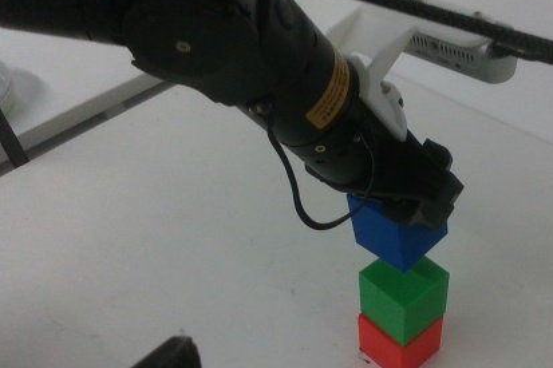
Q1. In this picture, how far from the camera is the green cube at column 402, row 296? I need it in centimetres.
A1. 44.4

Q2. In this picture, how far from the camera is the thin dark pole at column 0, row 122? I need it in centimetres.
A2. 66.3

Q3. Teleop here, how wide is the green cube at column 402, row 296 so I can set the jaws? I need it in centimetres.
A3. 7.0

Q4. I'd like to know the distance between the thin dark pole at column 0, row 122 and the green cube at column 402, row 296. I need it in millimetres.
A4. 501

